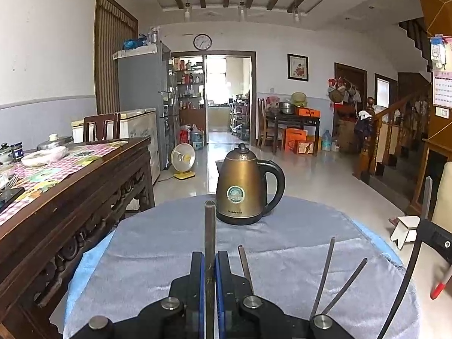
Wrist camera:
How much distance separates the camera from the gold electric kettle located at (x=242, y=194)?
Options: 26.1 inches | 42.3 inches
26.1 inches
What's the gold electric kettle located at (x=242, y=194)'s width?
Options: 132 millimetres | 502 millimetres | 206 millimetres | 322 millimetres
206 millimetres
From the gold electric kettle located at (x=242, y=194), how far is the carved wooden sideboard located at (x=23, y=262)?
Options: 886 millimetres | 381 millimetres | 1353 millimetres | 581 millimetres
581 millimetres
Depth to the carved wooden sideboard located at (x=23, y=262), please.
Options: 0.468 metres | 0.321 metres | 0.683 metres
0.321 metres
